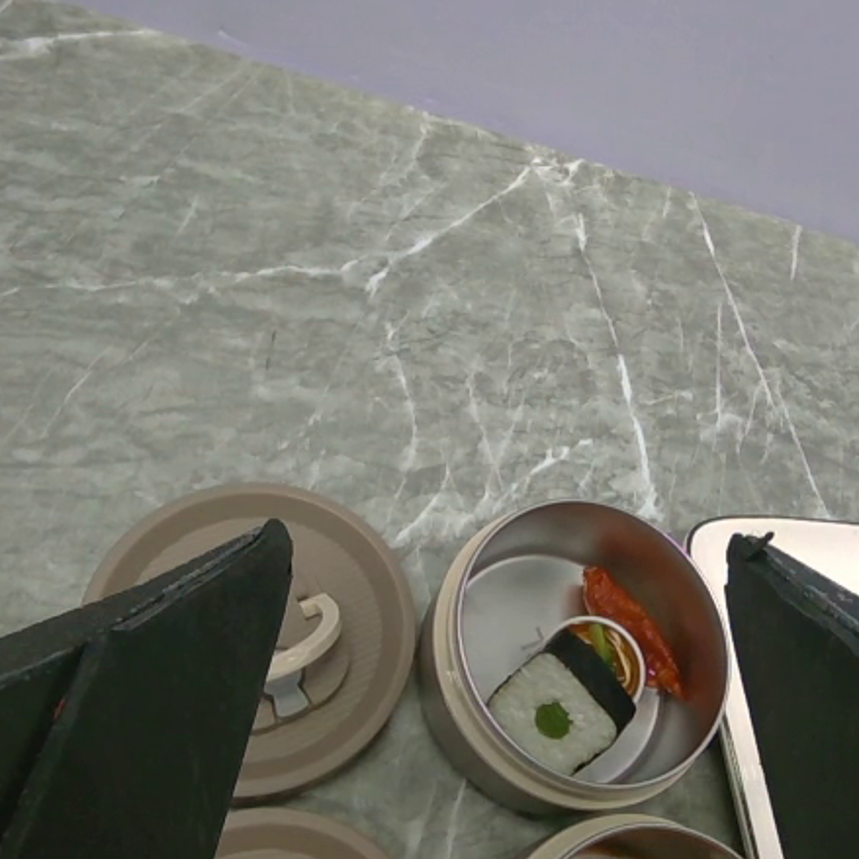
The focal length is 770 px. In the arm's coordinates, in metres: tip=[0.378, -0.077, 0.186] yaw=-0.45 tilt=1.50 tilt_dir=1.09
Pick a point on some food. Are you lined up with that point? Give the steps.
Food: pixel (562, 707)
Spot straight below the gripper: (361, 740)
Error right in the image ≈ 0.065 m
Error up in the image ≈ 0.012 m
Image right, in the arm's axes = (cos(yaw), sin(yaw)) = (cos(-0.45), sin(-0.45)) = (0.900, -0.435)
Image up, in the arm's axes = (-sin(yaw), cos(yaw)) = (0.435, 0.900)
Move = error right · image right + error up · image up = 0.065 · (0.900, -0.435) + 0.012 · (0.435, 0.900) = (0.064, -0.017) m
New position = tip + move = (0.378, -0.077) + (0.064, -0.017) = (0.442, -0.094) m
Distance to move = √(0.064² + (-0.017)²) = 0.066 m
Lined up (within 0.02 m)? 0.066 ≥ 0.02, so no
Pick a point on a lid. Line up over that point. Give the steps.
Lid: pixel (339, 668)
Spot straight below the gripper: (361, 740)
Error right in the image ≈ -0.010 m
Error up in the image ≈ 0.024 m
Image right, in the arm's axes = (cos(yaw), sin(yaw)) = (cos(-0.45), sin(-0.45)) = (0.900, -0.435)
Image up, in the arm's axes = (-sin(yaw), cos(yaw)) = (0.435, 0.900)
Move = error right · image right + error up · image up = -0.010 · (0.900, -0.435) + 0.024 · (0.435, 0.900) = (0.001, 0.026) m
New position = tip + move = (0.378, -0.077) + (0.001, 0.026) = (0.379, -0.051) m
Distance to move = √(0.001² + 0.026²) = 0.026 m
Already lined up (within 0.02 m)? 0.026 ≥ 0.02, so no
